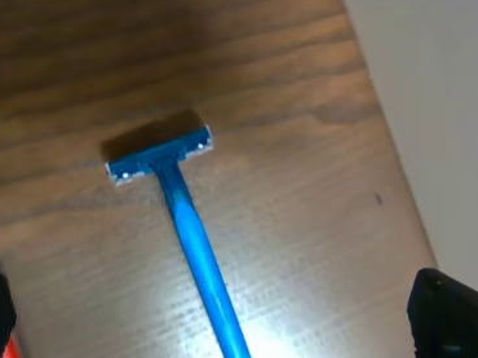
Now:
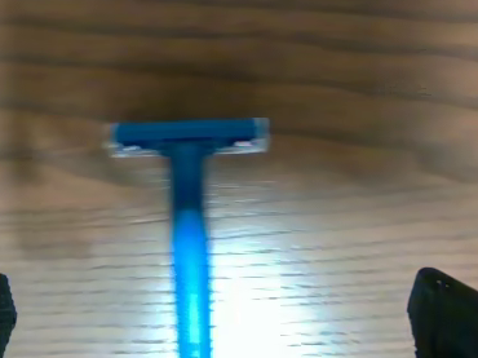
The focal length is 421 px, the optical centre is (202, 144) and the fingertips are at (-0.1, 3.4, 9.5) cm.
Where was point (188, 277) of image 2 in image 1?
[196, 253]
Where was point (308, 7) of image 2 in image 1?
[211, 42]
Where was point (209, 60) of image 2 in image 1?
[157, 98]
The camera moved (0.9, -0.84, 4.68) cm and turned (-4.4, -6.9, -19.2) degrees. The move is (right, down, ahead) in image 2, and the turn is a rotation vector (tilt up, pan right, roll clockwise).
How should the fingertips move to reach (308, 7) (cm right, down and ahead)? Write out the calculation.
In image 1: (211, 42)
Lens distortion: small, but the shift is too small to rely on once the turn is undone
Depth ≈ 11.7 cm
Right of the camera = (x − centre x) × depth ÷ focal length = (308 − 202) × 11.7 ÷ 421 = 2.9 cm
Down from the camera = (y − centre y) × depth ÷ focal length = (7 − 144) × 11.7 ÷ 421 = -3.8 cm
From the fingertips = (right, down, depth) − fingertips = (2.9, -3.8, 11.7) − (-0.1, 3.4, 9.5) = (3.0, -7.2, 2.2) cm
Between the fingers? no
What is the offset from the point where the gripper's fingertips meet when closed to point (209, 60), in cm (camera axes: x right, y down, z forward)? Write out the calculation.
In image 1: (157, 98)
Lens distortion: small
Corrected for the turn = (157, 98) rotated by (4.4, 6.9, 19.2) degrees = (230, 62)
Shift in x = 230 − 209 = 21 px
Pixels from centre = 230 − 202 = 28 px
Depth = (focal length × move right − pixels from centre × move ahead) ÷ shift = (421 × 0.9 − 28 × 4.68) ÷ 21 = (378.9 − 131.04) ÷ 21 = 247.86 ÷ 21 = 11.8 cm
Right of the camera = (x − centre x) × depth ÷ focal length = (209 − 202) × 11.8 ÷ 421 = 0.2 cm
Down from the camera = (y − centre y) × depth ÷ focal length = (60 − 144) × 11.8 ÷ 421 = -2.4 cm
From the fingertips = (right, down, depth) − fingertips = (0.2, -2.4, 11.8) − (-0.1, 3.4, 9.5) = (0.3, -5.8, 2.3) cm
Between the fingers? no
